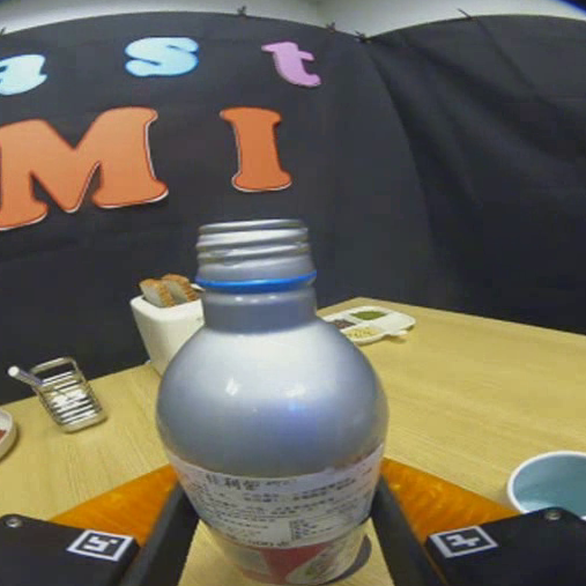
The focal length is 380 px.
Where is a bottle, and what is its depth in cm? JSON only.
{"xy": [274, 412], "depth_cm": 8.1}
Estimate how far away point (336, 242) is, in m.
0.87
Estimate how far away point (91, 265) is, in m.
0.63
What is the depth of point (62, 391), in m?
0.46
